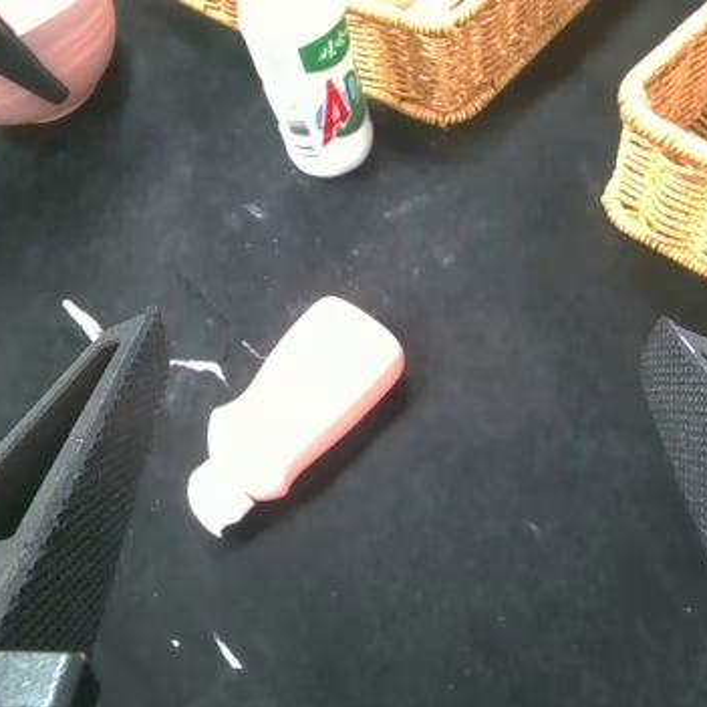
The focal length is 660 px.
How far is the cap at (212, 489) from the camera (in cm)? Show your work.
Real size ≈ 3.0 cm
Edge pixels: (196, 469), (237, 521)
Apparent size = √((237 − 196)² + (521 − 469)²) = 66 px
Depth = focal length × real size / apparent size = 660 × 3.0 / 66 = 30.0 cm
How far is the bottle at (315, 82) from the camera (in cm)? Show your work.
Real size ≈ 4.6 cm
Edge pixels: (266, 93), (354, 74)
Apparent size = √((354 − 266)² + (93 − 74)²) = 90 px
Depth = focal length × real size / apparent size = 660 × 4.6 / 90 = 33.7 cm
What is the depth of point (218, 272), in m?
0.368
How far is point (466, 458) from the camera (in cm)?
28.8
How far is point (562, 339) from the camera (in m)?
0.304
